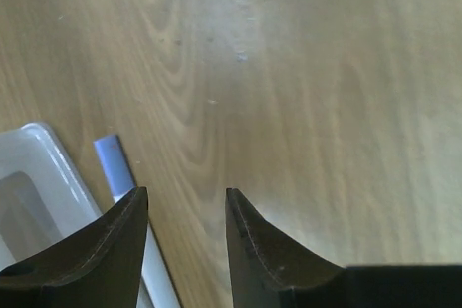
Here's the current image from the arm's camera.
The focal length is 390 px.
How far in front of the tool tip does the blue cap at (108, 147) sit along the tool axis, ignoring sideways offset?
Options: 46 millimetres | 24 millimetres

46 millimetres

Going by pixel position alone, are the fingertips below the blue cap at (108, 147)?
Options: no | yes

yes

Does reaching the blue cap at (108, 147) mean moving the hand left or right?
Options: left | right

left

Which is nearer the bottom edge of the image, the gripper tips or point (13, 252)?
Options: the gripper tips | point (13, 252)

point (13, 252)

